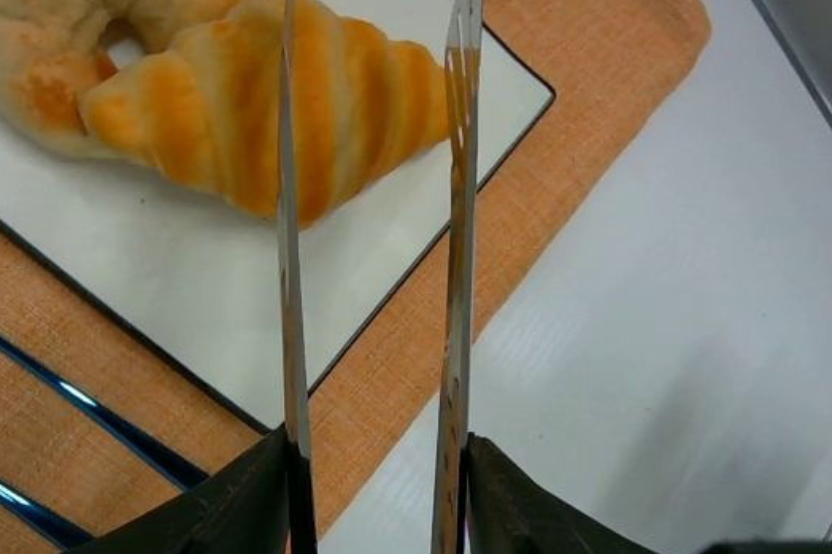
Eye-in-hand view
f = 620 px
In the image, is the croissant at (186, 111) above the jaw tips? Yes.
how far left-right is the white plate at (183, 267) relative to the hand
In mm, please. 79 millimetres left or so.
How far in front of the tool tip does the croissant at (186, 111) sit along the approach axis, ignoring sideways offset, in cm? The croissant at (186, 111): 10.9 centimetres.
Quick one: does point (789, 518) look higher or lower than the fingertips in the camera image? Point (789, 518) is lower in the camera image.
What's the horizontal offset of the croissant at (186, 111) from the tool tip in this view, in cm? About 6.3 centimetres left, I think.
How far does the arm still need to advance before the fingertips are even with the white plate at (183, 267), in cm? 10.6 centimetres ahead.
